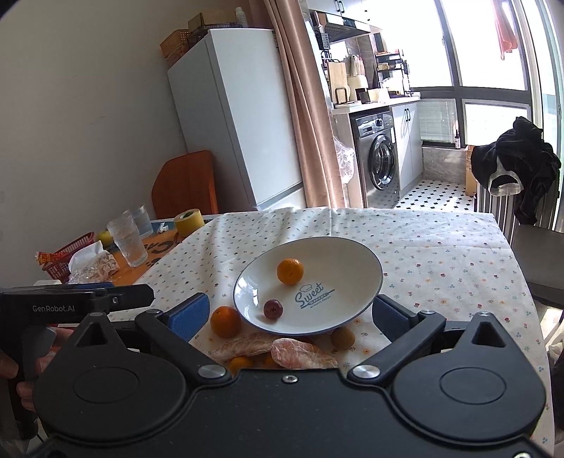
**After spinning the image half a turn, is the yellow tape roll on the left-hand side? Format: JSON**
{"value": "no"}

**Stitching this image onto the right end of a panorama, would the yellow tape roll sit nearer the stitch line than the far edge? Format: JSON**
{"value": "yes"}

